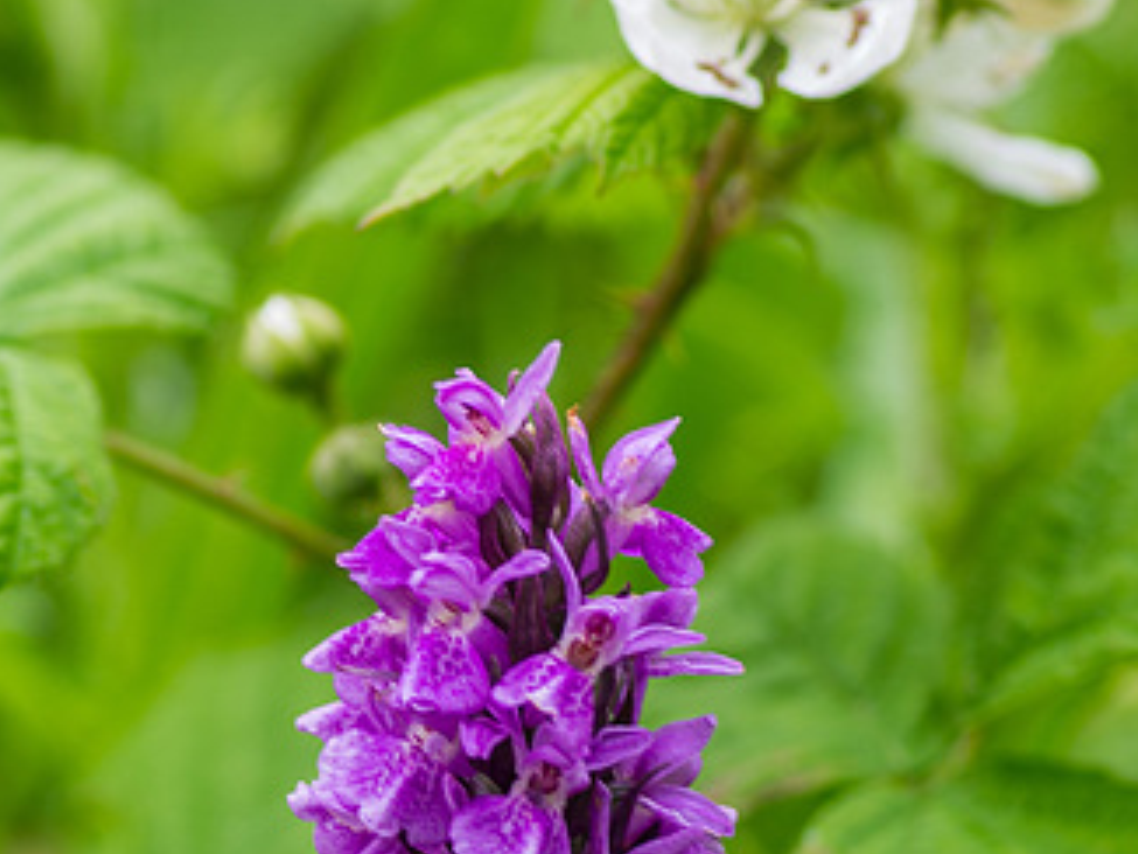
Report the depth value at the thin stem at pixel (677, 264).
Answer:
12.8 inches.
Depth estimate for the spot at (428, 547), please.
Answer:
9.3 inches.
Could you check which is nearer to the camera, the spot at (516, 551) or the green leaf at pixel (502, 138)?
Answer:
The spot at (516, 551).
